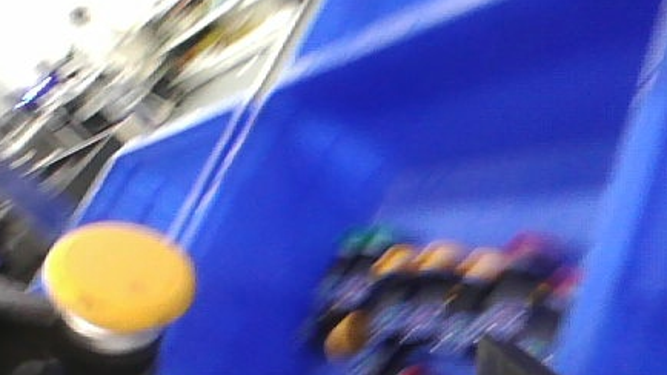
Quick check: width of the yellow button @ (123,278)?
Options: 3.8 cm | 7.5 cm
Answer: 3.8 cm
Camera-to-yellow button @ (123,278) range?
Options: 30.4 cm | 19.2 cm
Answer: 19.2 cm
